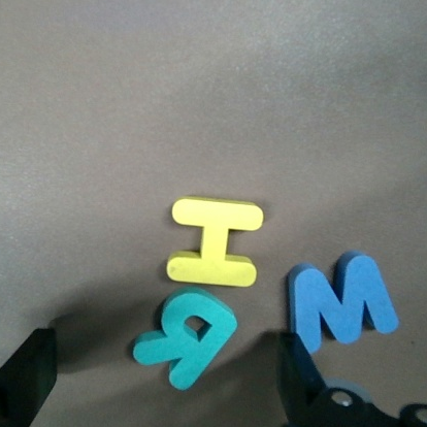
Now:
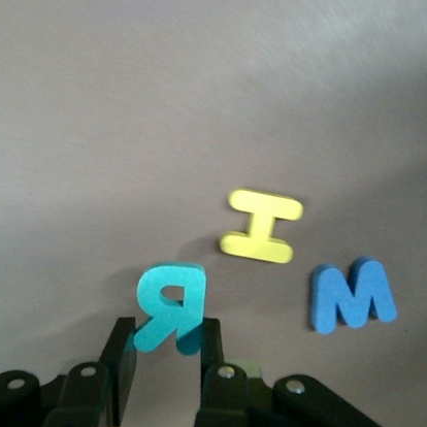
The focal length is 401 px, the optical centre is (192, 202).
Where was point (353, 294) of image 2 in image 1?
[340, 300]
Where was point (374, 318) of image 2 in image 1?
[371, 329]
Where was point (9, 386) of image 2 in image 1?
on the gripper
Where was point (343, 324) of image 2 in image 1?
[331, 339]
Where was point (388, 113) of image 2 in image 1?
[365, 69]
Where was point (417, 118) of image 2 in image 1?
[402, 72]
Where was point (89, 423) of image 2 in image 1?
on the gripper
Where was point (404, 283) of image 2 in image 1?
[405, 281]
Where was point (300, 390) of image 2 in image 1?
on the gripper
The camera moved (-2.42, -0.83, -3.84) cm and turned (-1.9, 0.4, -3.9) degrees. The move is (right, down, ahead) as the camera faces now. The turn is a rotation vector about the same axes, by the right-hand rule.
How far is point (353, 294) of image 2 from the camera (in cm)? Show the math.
Match in image 1: (340, 300)
Lens distortion: small
Without the rotation = (340, 300) rotated by (1.9, -0.4, 3.9) degrees = (329, 295)
Disparity in x = 329 − 353 = -24 px
Pixels from centre = 329 − 192 = 137 px
Depth = (focal length × move right − pixels from centre × move ahead) ÷ disparity = (401 × (-2.42) − 137 × (-3.84)) ÷ (-24) = (-970.42 − (-526.08)) ÷ (-24) = -444.34 ÷ (-24) = 18.5 cm
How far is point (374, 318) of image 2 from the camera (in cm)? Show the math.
Match in image 1: (371, 329)
Lens distortion: small
Without the rotation = (371, 329) rotated by (1.9, -0.4, 3.9) degrees = (357, 326)
Disparity in x = 357 − 374 = -17 px
Pixels from centre = 357 − 192 = 165 px
Depth = (focal length × move right − pixels from centre × move ahead) ÷ disparity = (401 × (-2.42) − 165 × (-3.84)) ÷ (-17) = (-970.42 − (-633.6)) ÷ (-17) = -336.82 ÷ (-17) = 19.8 cm
